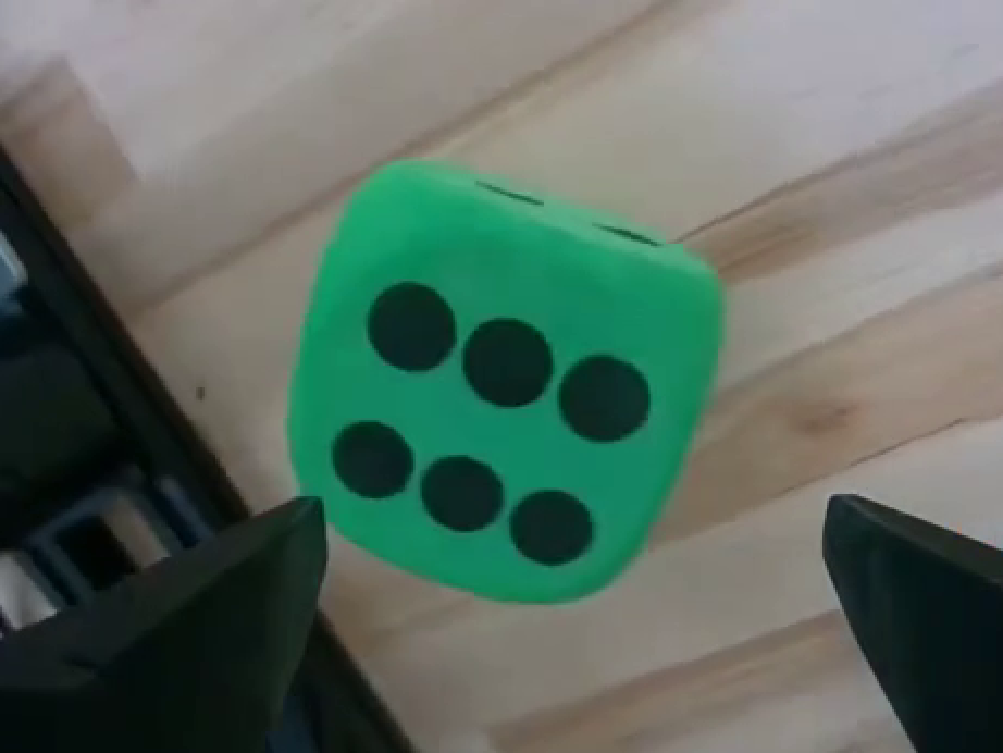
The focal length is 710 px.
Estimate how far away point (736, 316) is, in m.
0.202
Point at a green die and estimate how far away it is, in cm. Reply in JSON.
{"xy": [512, 338], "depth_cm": 12.9}
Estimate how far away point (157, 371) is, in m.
0.231
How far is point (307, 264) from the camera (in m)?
0.213
